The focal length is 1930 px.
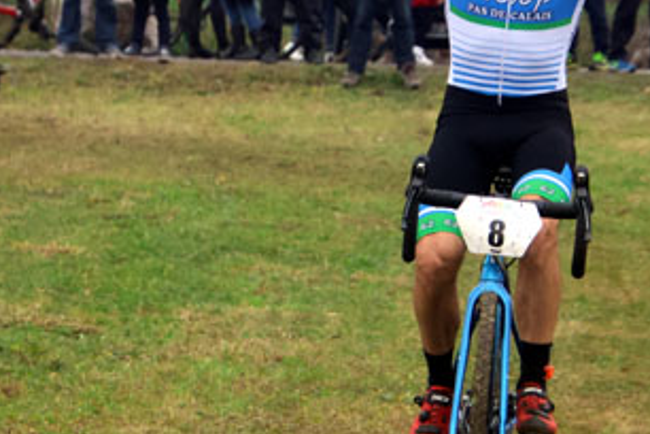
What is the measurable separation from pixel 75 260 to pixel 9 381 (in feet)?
7.32

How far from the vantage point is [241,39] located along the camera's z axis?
1876cm

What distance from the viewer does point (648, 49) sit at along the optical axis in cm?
2226

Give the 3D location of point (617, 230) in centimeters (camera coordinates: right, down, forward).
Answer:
(161, 8, 1070)

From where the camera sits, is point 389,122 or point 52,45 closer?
point 389,122

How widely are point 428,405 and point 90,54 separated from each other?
13317 mm

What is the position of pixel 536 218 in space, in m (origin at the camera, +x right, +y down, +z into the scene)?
(0.59, 0.00, 5.38)

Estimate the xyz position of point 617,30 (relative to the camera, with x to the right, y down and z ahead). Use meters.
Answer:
(2.79, -1.78, 18.44)

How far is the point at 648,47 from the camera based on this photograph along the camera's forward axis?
22404 mm

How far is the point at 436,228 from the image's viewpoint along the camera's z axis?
5.70 meters

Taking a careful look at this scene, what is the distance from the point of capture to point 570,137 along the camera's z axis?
5900 millimetres

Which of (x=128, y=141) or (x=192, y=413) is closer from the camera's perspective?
(x=192, y=413)

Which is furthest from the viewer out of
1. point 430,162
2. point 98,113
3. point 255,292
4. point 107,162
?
point 98,113

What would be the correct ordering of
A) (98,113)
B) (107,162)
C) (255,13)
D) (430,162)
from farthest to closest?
(255,13) > (98,113) > (107,162) > (430,162)

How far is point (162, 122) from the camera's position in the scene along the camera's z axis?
1450 cm

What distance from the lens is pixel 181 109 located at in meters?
15.3

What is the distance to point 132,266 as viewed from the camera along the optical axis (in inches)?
364

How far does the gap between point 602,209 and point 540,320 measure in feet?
18.6

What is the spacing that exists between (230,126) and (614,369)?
7045 mm

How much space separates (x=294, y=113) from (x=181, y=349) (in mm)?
7602

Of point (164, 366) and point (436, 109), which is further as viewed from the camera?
point (436, 109)

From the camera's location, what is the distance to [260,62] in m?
18.3

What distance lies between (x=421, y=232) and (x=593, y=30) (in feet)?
44.1
